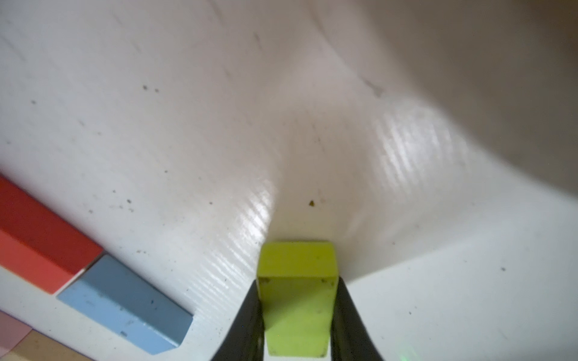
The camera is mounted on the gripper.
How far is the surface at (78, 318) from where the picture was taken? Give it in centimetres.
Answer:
13.4 cm from the camera.
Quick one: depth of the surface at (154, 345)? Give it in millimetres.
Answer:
Roughly 115 mm from the viewpoint.
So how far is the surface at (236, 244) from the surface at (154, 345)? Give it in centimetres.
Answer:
About 8.4 cm, straight-line.
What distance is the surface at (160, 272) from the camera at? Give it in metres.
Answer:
Depth: 0.108 m.
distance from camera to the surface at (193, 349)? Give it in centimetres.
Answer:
Approximately 14.1 cm.
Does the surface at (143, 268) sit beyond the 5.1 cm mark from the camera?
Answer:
Yes
